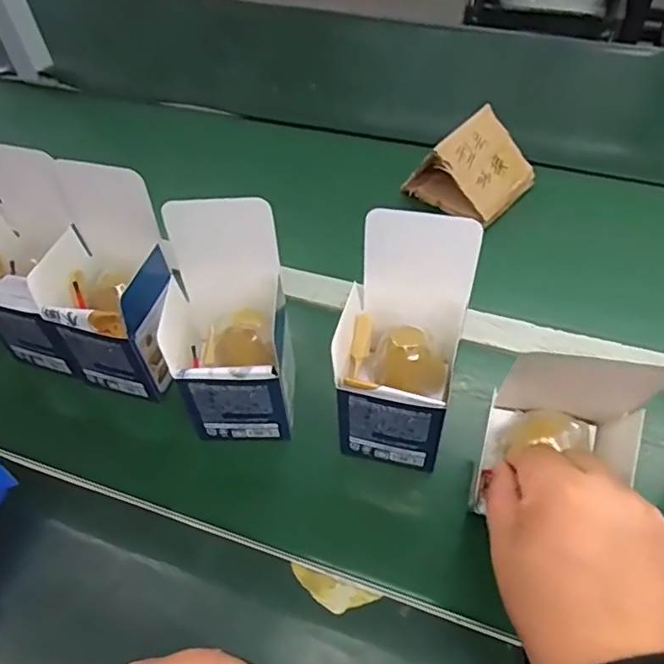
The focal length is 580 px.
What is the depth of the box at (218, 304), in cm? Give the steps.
Edges: (226, 199), (226, 440)
Real size ~ 19.2 cm
Size in pixels = 440 - 199 = 241 px
Depth = focal length * real size / size in pixels = 580 * 19.2 / 241 = 46.2 cm
